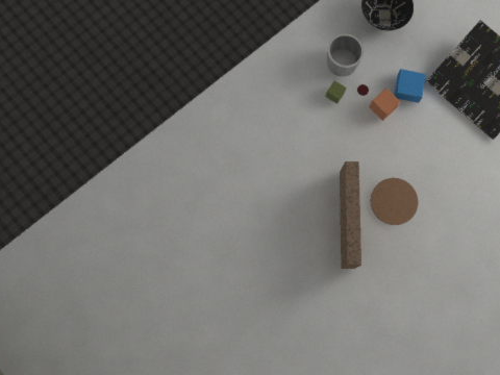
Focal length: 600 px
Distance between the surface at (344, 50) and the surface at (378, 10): 11.5 cm
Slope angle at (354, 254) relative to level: 0 deg
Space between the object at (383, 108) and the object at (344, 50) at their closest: 6.8 cm
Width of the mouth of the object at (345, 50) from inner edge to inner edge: 6.0 cm
